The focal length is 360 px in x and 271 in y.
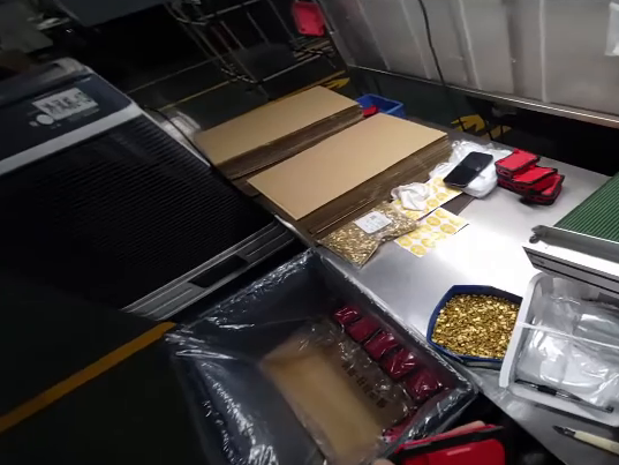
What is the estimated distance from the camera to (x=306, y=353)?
3.221 ft

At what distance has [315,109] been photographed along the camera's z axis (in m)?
1.27

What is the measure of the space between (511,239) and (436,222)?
0.20 meters

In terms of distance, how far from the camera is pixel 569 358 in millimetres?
462

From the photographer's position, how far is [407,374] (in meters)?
0.77

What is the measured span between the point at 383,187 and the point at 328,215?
0.17 meters

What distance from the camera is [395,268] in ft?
2.81

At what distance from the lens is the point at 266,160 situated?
4.037 ft

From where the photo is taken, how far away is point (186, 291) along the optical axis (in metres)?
1.49

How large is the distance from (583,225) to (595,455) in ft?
1.52

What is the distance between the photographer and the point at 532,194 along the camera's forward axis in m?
0.73

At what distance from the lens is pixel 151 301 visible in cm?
148.2

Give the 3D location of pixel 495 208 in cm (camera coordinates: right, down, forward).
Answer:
(46.1, -8.8, 83.2)

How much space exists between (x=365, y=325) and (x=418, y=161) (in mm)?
584

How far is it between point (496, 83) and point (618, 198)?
0.55 m

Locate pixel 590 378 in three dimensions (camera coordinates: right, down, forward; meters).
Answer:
(0.413, 0.301, 0.430)

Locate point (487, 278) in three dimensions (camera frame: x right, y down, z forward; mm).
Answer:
(403, 143, 763)
